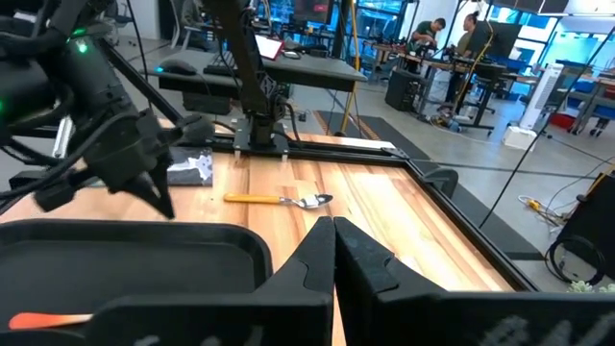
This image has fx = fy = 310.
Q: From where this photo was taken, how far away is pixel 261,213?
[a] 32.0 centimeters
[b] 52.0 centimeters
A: [b] 52.0 centimeters
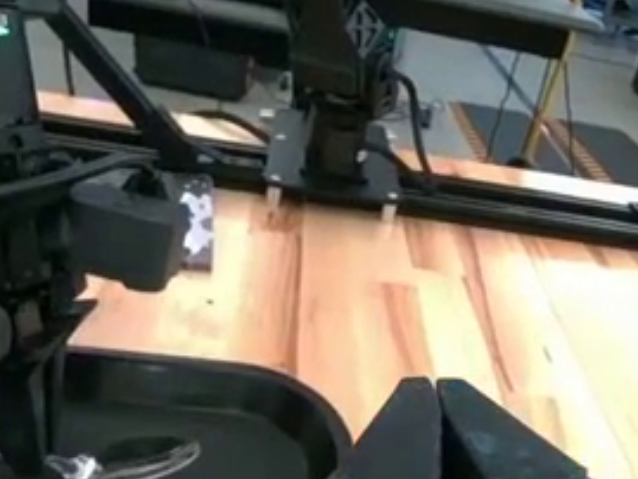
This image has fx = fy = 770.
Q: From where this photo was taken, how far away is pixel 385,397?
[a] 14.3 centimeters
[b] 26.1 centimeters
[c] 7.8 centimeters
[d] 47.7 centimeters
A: [d] 47.7 centimeters
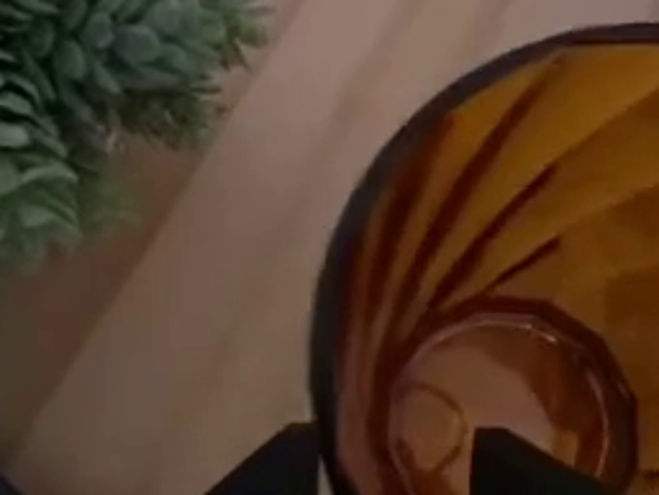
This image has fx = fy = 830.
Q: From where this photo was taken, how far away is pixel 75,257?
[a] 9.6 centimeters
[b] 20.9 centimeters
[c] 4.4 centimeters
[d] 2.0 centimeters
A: [b] 20.9 centimeters
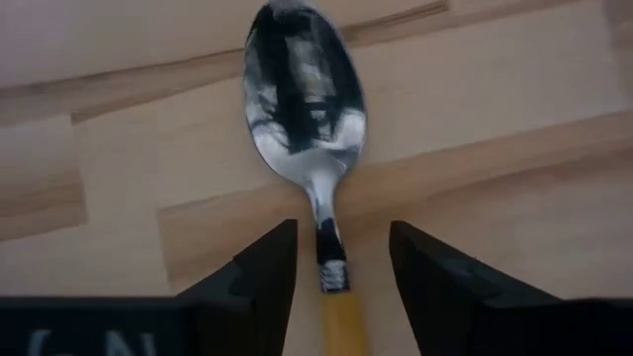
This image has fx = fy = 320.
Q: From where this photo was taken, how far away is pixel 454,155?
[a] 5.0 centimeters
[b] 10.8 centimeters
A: [b] 10.8 centimeters
